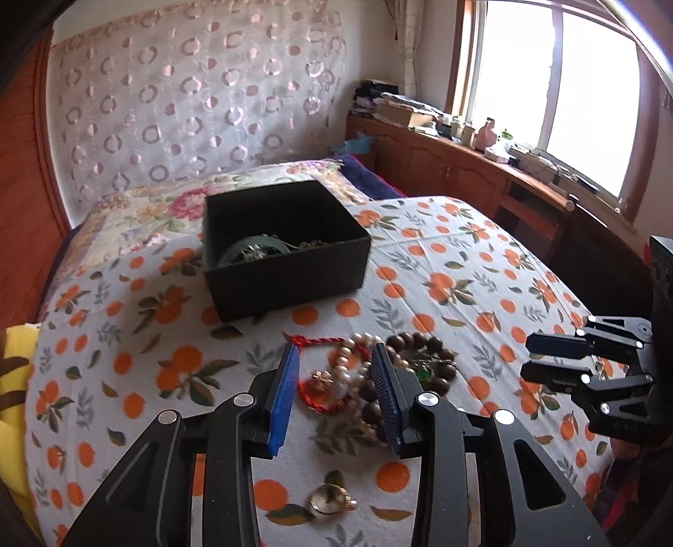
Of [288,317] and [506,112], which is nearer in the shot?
[288,317]

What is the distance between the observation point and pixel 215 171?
5.679 feet

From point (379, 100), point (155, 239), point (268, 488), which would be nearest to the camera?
point (268, 488)

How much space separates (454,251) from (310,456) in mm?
276

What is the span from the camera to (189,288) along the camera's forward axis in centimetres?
21.6

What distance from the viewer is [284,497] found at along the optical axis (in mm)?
108

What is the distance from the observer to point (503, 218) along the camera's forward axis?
3.924 feet

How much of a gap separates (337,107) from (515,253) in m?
2.105

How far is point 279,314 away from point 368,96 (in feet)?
7.168

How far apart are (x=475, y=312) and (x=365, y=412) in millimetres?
157

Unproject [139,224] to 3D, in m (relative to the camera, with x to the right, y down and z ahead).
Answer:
(-0.763, -0.238, 0.771)

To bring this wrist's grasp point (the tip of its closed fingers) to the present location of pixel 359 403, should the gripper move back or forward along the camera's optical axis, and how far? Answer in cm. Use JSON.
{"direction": "forward", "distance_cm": 1.9}

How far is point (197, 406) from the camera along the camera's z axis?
141 millimetres

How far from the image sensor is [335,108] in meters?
1.809

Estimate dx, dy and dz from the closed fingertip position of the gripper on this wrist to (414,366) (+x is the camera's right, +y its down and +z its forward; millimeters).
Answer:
(55, 21, 38)

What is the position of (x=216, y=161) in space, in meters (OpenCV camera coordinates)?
(-0.921, -0.965, 1.681)

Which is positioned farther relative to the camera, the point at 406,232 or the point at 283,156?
the point at 283,156

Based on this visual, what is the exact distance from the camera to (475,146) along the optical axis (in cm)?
128.7

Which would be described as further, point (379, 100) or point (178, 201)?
point (379, 100)

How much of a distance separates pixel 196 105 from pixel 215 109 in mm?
152

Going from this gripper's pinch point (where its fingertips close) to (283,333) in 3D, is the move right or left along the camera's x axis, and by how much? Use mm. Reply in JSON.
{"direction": "left", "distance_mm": 40}

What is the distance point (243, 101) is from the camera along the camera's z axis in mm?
1464

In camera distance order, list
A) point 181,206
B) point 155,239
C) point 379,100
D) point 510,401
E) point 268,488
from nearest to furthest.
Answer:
point 268,488 < point 510,401 < point 155,239 < point 181,206 < point 379,100

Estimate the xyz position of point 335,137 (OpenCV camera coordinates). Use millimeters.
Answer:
(-5, -1287, 1983)

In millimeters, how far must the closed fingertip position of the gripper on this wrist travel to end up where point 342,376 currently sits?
42

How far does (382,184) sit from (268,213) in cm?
100.1

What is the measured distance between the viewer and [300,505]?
0.346 feet
